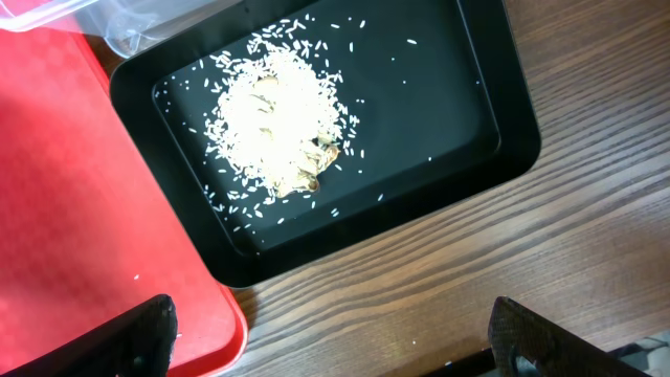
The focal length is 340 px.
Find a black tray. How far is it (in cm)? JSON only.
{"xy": [447, 135], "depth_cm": 27.7}
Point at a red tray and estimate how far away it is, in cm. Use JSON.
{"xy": [98, 252], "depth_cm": 30.2}
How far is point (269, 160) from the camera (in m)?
0.274
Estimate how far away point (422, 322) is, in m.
0.322
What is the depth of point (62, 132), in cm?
27.5
